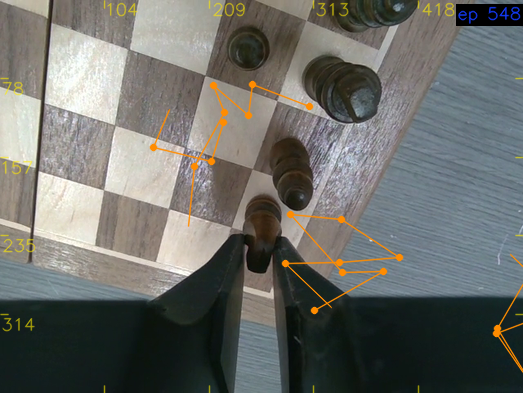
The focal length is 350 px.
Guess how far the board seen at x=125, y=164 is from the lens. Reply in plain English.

I'd estimate 15.2 cm.

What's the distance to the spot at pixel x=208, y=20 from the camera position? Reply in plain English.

Approximately 12.9 cm.

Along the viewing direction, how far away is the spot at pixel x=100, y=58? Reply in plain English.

It's about 13.4 cm away.

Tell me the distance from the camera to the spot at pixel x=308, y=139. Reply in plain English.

14.8 cm or so.

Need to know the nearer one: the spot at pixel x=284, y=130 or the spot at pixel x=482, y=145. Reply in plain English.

The spot at pixel x=284, y=130 is closer.

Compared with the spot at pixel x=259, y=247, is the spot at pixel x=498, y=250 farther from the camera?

yes

